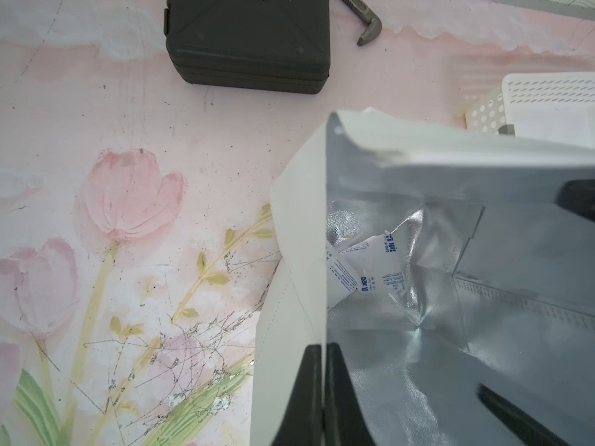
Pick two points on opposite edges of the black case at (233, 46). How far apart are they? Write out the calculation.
Real size: about 18.3 cm
Edges: (166, 46), (329, 46)
Size in pixels = 329 - 166 = 163 px
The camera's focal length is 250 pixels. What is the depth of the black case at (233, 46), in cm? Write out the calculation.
Distance from the camera = focal length * real size / size in pixels = 250 * 18.3 / 163 = 28.1 cm
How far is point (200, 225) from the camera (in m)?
0.32
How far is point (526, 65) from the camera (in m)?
0.45
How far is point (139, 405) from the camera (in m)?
0.29
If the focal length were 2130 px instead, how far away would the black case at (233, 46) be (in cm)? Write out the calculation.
Distance from the camera = focal length * real size / size in pixels = 2130 * 18.3 / 163 = 239.1 cm
